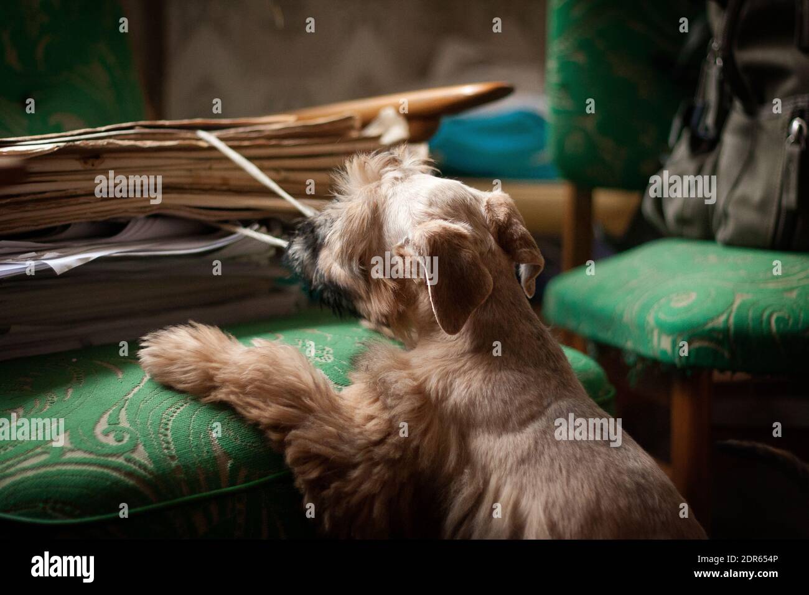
Q1. Tell me which of the surface at column 185, row 311 and the curved wooden armrest is more distant from the lens. Tell me briefly.
A1. Looks like the curved wooden armrest.

Q2. The dog at column 434, row 388 and the surface at column 303, row 162: which is further from the camera? Tell me briefly.
A2. Looks like the surface at column 303, row 162.

Q3. Camera-to-surface at column 788, row 177 range? Answer in a sentence.
A3. Its depth is about 38.9 in.

Q4. please estimate depth for the surface at column 512, row 456
Answer in a sentence.
A4. Its depth is about 27.0 in.

Q5. Let me check the distance from the curved wooden armrest at column 417, row 101 to the dog at column 434, row 388. Tell me briefly.
A5. 16.6 in

